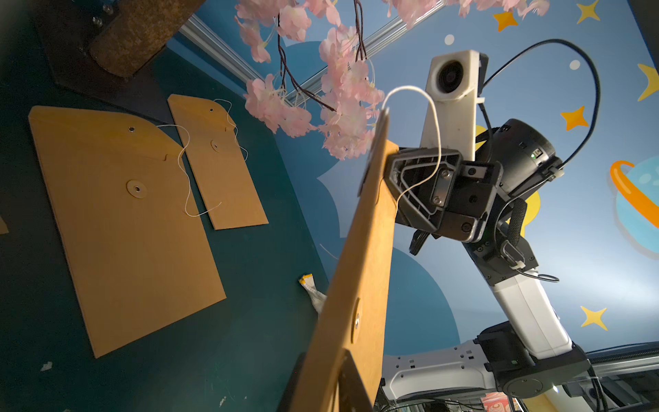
[request] If the gripper wants to steer clear of the small flat envelope at 217,171, which way should it move laterally?
[reply] right
[request] The small flat envelope at 217,171 stays put; to reach it, must the large flat envelope at 124,228 move farther from the camera or closer to it?
[reply] farther
[request] So in this frame, is the large flat envelope at 124,228 off to the left or the right of the gripper?
[reply] left
